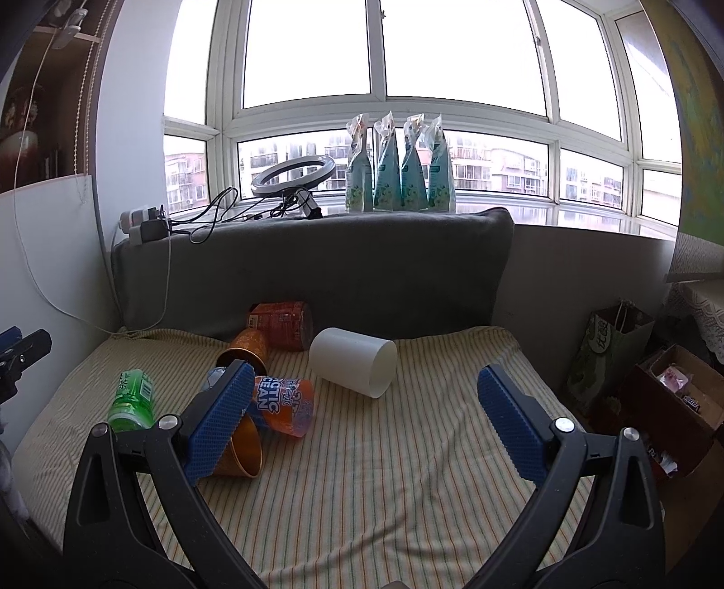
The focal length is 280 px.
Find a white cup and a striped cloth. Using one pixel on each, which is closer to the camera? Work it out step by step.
White cup: at (360, 363), depth: about 30.7 cm
Striped cloth: at (406, 487), depth: about 20.4 cm
Depths: 20.4 < 30.7
Closer: striped cloth
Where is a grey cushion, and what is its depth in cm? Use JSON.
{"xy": [393, 275], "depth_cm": 46.2}
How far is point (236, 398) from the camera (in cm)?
9.1
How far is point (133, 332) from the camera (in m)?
0.472
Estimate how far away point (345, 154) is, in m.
1.135
